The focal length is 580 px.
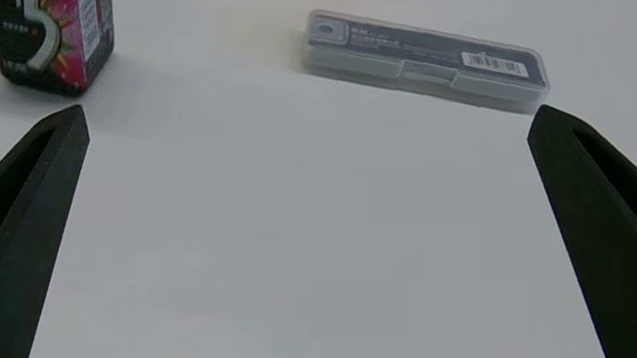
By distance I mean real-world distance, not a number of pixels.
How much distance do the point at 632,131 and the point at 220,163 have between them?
0.216 m

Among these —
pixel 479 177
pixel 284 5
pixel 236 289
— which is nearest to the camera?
pixel 236 289

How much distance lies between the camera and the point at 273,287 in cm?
21.3

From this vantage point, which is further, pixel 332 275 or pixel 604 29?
pixel 604 29

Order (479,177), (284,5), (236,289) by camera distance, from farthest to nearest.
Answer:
(284,5), (479,177), (236,289)

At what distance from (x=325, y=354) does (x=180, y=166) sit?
0.097m

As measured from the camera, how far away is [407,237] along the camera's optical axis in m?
0.241

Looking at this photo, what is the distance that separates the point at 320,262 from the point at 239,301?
0.035m

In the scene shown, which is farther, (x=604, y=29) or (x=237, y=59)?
(x=604, y=29)

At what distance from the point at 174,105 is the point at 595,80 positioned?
9.31 inches

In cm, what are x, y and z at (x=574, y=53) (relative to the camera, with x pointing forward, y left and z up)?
(35.7, -15.0, 7.5)

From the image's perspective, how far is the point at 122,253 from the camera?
8.20 inches

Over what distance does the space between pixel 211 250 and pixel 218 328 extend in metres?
0.032

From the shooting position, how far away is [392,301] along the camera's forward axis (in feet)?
0.721

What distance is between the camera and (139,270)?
0.206 metres

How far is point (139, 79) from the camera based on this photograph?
268 mm

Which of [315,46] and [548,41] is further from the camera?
[548,41]

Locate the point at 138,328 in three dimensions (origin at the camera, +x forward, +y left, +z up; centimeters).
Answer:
(19.1, 6.1, -5.0)

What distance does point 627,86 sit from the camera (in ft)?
1.129

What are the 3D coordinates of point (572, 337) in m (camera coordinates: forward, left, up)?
(0.226, -0.092, -0.058)

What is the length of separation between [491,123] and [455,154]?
0.113ft

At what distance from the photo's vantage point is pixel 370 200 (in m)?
0.250

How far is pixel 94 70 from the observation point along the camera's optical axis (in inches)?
9.79
